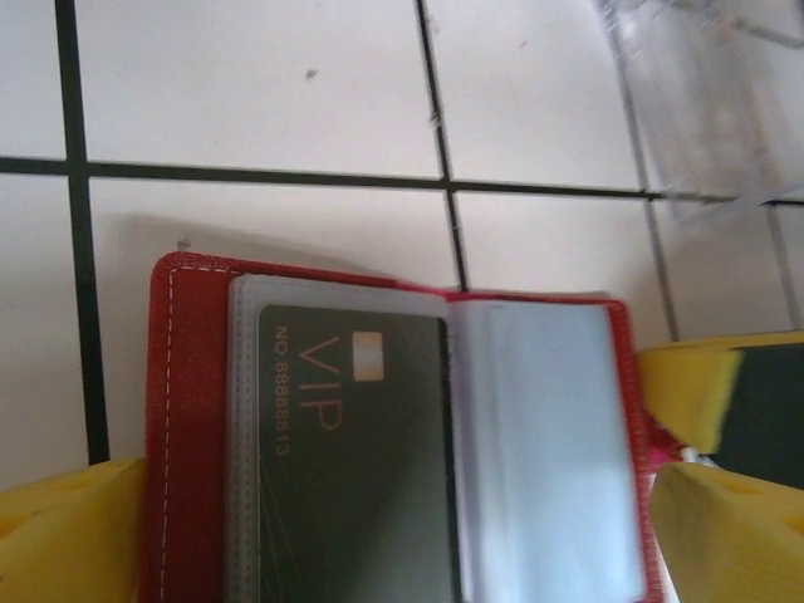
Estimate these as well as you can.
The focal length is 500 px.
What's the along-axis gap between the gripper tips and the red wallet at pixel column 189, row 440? ~0.005 m
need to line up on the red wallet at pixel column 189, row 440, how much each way 0.042 m left / 0.006 m up
